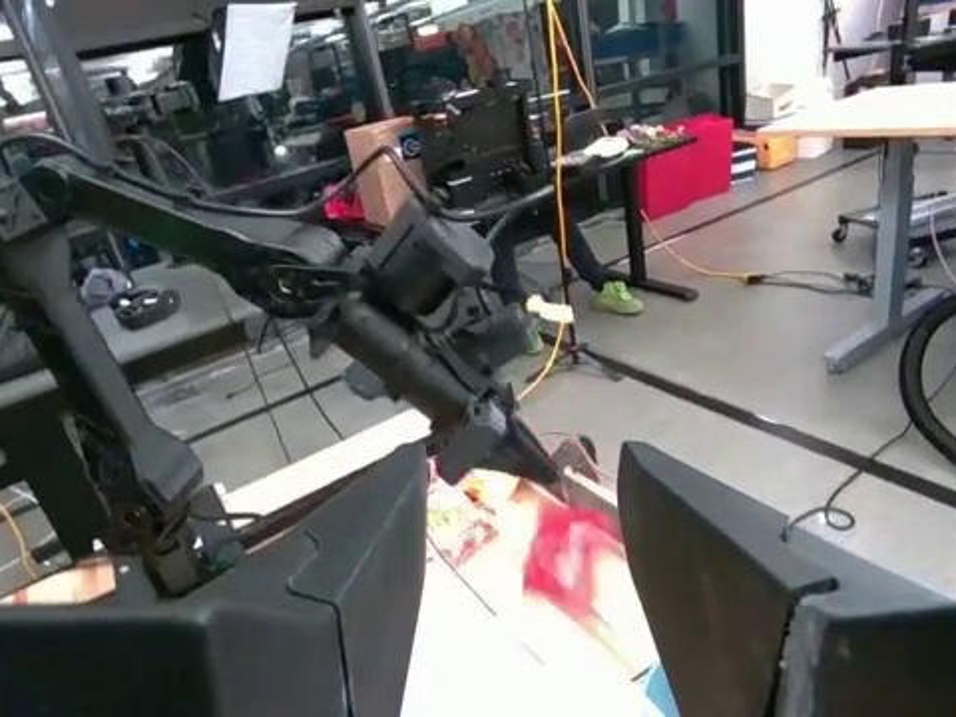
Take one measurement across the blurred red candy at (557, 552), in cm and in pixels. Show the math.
True span ≈ 6.3 cm
Edge pixels: (531, 542), (594, 567)
Apparent span = √((594 - 531)² + (567 - 542)²) = 68 px
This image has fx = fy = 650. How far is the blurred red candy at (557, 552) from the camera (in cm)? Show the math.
Distance from the camera = focal length × true span / apparent span = 650 × 6.3 / 68 = 60.2 cm
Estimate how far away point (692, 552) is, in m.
0.078
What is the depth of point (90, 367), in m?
0.544
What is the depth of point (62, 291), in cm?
52.2
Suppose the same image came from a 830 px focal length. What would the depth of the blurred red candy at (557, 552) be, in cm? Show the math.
Distance from the camera = focal length × true span / apparent span = 830 × 6.3 / 68 = 76.9 cm
